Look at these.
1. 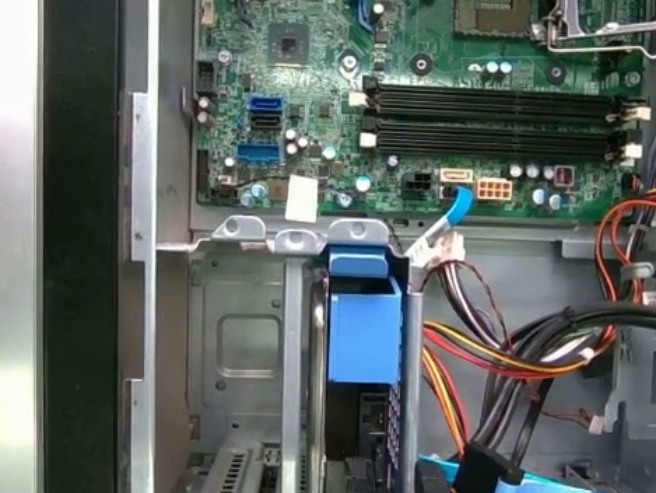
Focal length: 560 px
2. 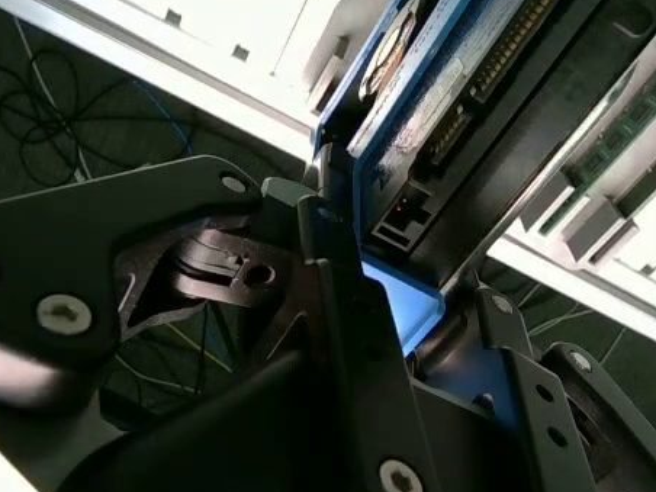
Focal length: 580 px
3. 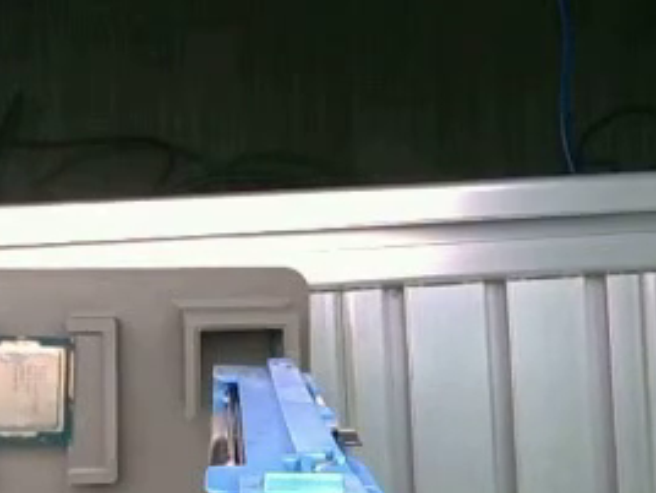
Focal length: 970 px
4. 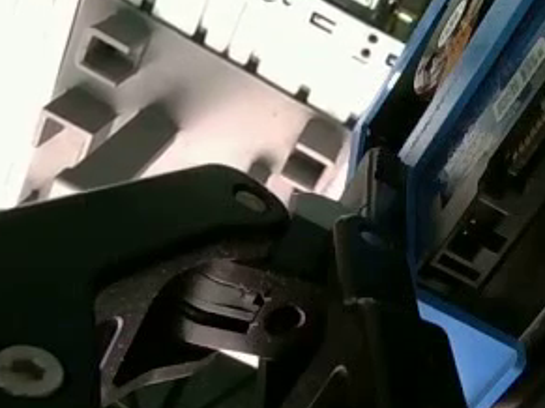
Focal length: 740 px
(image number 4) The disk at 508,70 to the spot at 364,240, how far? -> 1.8 inches
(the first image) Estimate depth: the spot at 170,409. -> 10.5 inches
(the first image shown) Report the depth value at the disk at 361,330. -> 6.5 inches
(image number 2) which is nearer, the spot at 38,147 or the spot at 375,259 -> the spot at 375,259
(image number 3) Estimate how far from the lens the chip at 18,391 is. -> 13.2 inches
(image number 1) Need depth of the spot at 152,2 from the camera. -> 6.0 inches
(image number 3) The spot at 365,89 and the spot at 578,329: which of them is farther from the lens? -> the spot at 365,89
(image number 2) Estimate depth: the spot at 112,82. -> 47.2 inches
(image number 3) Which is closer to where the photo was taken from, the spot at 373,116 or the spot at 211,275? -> the spot at 211,275
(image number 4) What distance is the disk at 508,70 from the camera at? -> 5.2 inches
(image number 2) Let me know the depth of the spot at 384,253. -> 5.2 inches
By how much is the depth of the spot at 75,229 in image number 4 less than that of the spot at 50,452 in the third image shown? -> 10.0 inches
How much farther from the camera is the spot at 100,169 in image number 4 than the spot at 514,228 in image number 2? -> 4.7 inches
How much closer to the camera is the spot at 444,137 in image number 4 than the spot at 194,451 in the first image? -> 6.6 inches
